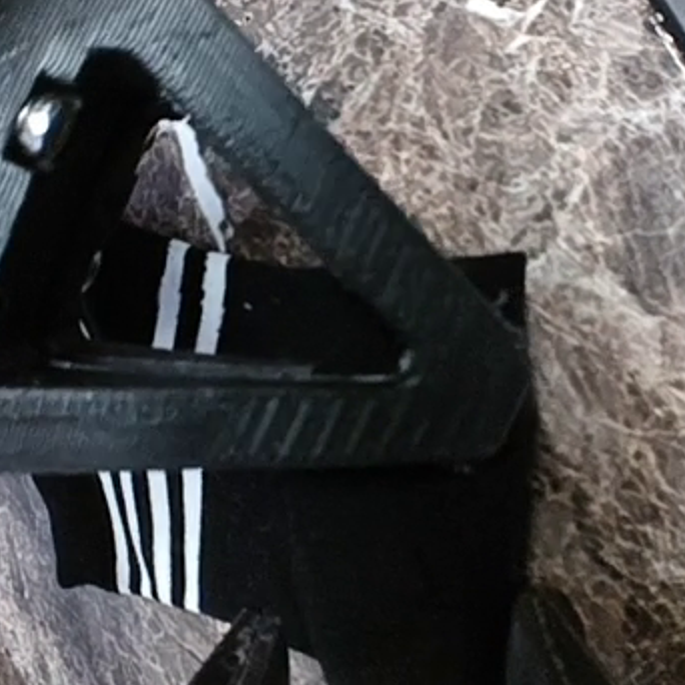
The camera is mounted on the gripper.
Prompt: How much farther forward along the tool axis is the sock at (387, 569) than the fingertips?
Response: Something like 17 mm.

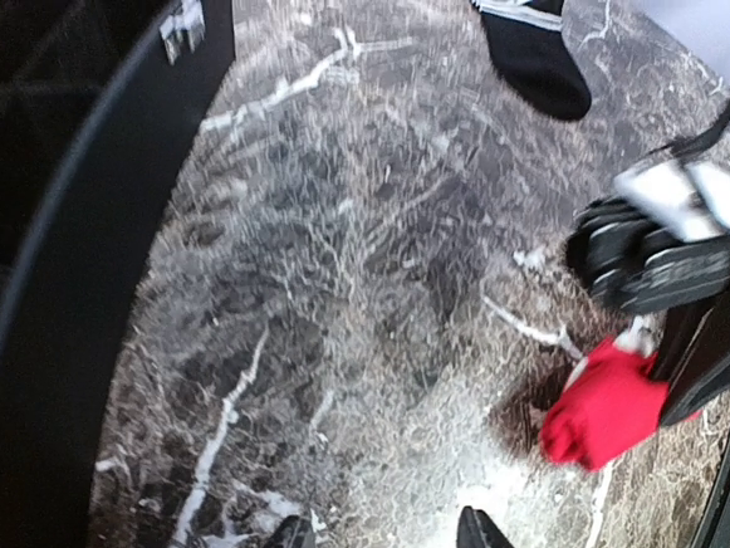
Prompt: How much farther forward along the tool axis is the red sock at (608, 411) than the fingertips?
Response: Something like 57 mm.

